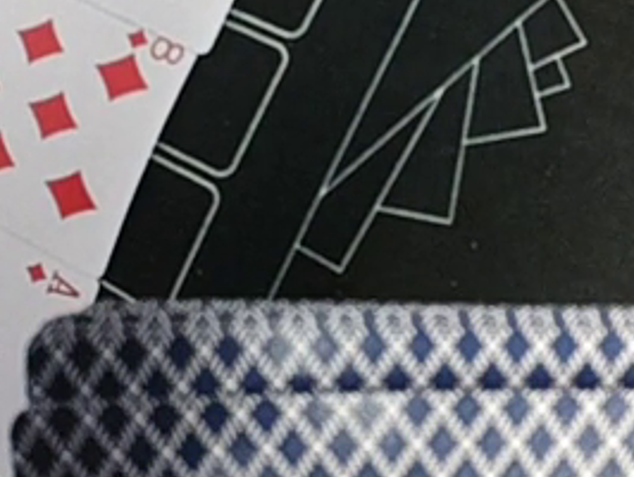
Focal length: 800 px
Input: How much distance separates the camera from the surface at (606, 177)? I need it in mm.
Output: roughly 163 millimetres
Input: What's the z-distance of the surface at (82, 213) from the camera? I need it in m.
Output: roughly 0.187 metres
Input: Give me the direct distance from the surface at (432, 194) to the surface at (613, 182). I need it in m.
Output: roughly 0.039 metres
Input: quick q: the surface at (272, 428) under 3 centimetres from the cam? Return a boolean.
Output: false
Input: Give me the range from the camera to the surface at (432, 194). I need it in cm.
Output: roughly 17.1 centimetres
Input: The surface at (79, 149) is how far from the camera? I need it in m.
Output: roughly 0.187 metres
